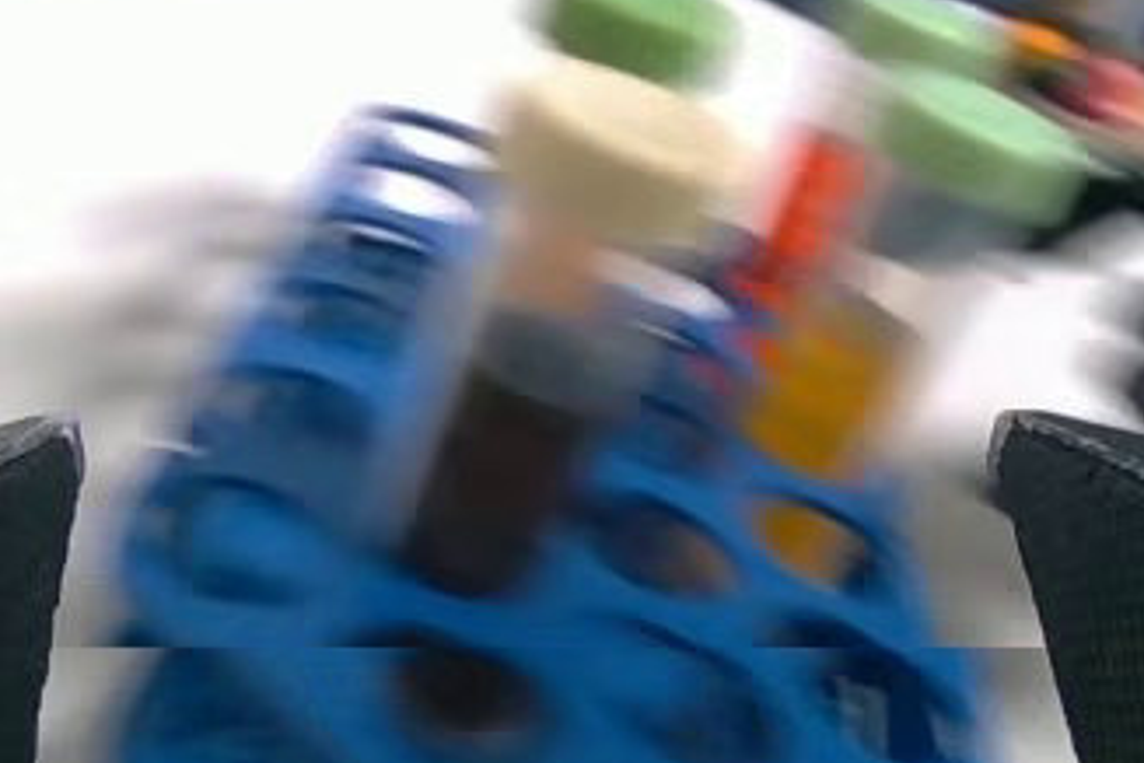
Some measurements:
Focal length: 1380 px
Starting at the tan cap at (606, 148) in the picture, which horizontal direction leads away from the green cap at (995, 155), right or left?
Left.
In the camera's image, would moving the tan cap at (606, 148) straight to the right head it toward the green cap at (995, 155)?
Yes.
